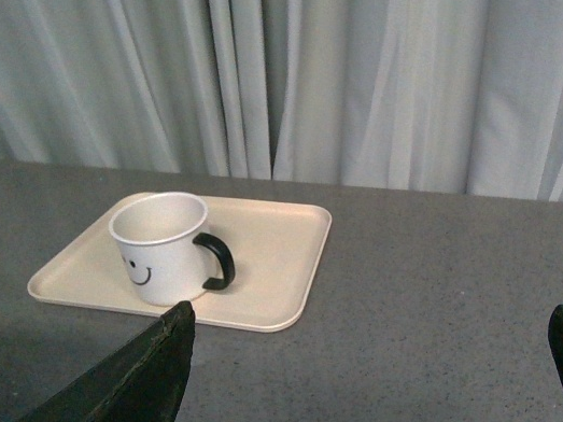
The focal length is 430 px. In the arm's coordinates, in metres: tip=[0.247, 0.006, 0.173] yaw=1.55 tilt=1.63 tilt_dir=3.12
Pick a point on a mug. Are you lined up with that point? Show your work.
Mug: at (163, 247)
Going straight down, the gripper lands: below the image
Error right in the image ≈ -0.173 m
Error up in the image ≈ 0.263 m
Image right, in the arm's axes = (cos(yaw), sin(yaw)) = (cos(1.55), sin(1.55)) = (0.021, 1.000)
Image up, in the arm's axes = (-sin(yaw), cos(yaw)) = (-1.000, 0.021)
Move = error right × image right + error up × image up = -0.173 × (0.021, 1.000) + 0.263 × (-1.000, 0.021) = (-0.267, -0.167) m
Target = tip + move = (0.247, 0.006) + (-0.267, -0.167) = (-0.020, -0.161) m
Distance to move = √((-0.267)² + (-0.167)²) = 0.315 m
Lined up (within 0.02 m)? 0.315 ≥ 0.02, so no
